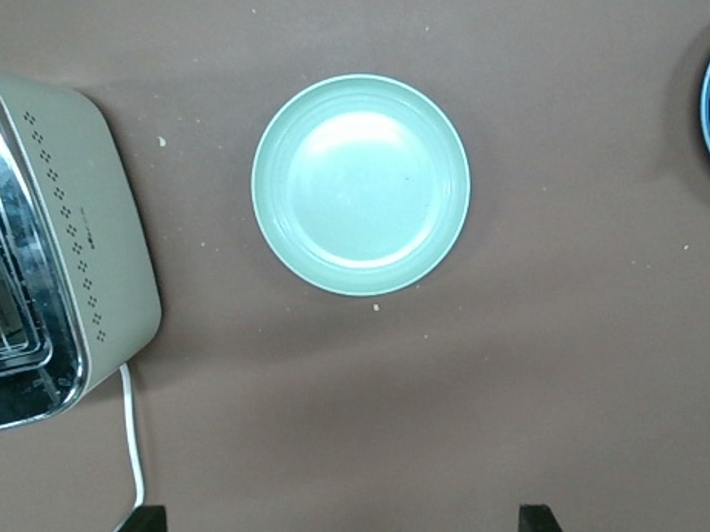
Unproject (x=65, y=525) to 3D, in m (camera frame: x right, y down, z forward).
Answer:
(-0.308, 0.276, 0.632)

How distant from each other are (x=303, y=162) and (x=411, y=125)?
10.4 centimetres

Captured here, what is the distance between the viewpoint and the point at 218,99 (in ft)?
1.832

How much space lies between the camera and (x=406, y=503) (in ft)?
2.053

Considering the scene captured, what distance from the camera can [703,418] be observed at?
1.991 ft

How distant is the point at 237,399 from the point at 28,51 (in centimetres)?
37.4

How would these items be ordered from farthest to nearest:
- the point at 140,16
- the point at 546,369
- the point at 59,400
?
the point at 546,369 → the point at 140,16 → the point at 59,400

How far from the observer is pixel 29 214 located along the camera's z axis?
1.307ft

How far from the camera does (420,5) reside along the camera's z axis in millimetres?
543

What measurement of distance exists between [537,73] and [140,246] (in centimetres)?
39.9

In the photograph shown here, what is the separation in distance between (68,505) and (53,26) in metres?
0.473

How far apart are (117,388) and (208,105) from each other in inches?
11.56

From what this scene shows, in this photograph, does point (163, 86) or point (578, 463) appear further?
point (578, 463)

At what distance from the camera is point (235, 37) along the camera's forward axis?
1.802 ft

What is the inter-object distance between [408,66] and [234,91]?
0.161 meters

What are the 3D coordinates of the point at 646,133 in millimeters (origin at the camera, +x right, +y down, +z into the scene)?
(278, -127, 560)

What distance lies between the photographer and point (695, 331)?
23.26 inches

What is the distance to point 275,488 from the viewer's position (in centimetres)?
62.4

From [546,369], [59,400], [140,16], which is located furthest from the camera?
[546,369]

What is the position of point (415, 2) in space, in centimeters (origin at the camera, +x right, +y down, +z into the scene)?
(5.5, -23.7, 54.3)

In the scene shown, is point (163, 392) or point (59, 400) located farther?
point (163, 392)

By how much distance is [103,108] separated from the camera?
0.560 meters

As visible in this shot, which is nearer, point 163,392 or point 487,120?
point 487,120
